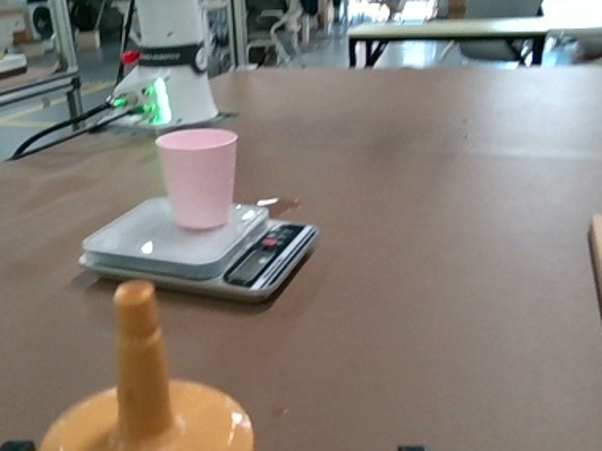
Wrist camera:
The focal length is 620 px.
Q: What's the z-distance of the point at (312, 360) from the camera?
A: 452 mm
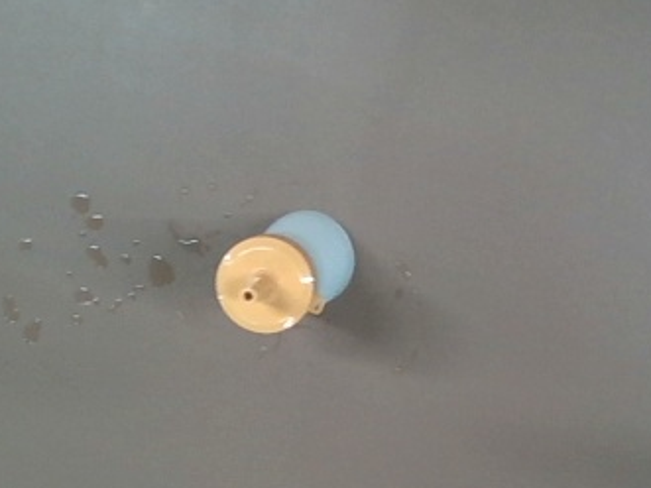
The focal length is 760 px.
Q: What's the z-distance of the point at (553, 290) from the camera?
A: 554 mm
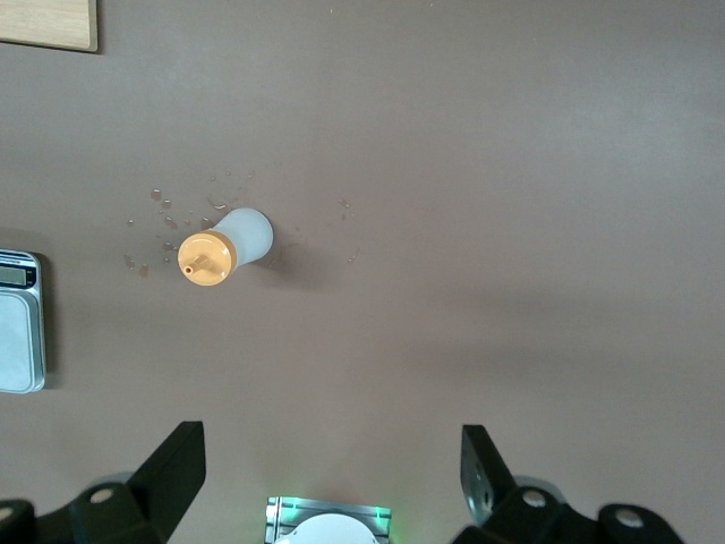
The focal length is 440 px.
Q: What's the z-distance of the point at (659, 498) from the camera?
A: 686 mm
